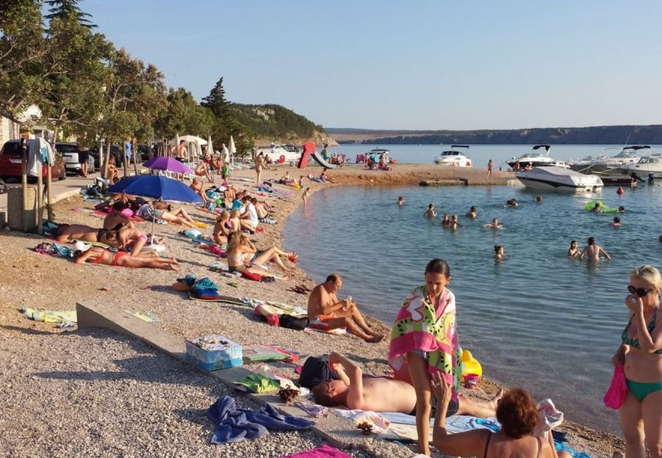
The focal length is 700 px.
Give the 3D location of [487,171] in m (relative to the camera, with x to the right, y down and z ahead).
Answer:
(12.87, -4.74, 57.89)

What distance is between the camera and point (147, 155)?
4705cm

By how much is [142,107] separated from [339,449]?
1019 inches

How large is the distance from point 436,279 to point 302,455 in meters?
1.61

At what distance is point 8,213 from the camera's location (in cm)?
1472

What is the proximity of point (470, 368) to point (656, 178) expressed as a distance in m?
56.5

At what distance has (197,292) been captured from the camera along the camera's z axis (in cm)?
1156

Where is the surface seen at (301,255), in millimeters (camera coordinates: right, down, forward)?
(-903, 787, 21286)

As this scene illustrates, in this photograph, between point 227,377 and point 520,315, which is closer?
point 227,377

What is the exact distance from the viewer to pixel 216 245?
58.3 ft

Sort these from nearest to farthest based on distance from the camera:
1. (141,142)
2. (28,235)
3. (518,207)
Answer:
(28,235) < (141,142) < (518,207)

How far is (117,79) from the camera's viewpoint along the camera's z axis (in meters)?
25.7

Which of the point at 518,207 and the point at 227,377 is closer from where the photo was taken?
the point at 227,377

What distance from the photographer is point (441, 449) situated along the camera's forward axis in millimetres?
4920

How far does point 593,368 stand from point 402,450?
20.3 ft

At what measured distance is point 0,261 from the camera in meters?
11.9

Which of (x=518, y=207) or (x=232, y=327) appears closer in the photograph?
(x=232, y=327)

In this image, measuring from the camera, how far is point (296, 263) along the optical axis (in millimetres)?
19552

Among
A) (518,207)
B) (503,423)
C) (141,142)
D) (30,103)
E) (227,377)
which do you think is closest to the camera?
(503,423)

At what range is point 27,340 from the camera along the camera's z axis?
808 cm

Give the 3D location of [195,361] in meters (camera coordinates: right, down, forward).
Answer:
(-1.34, 1.30, 6.94)

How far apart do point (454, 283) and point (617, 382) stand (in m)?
11.8

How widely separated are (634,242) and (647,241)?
0.61 meters
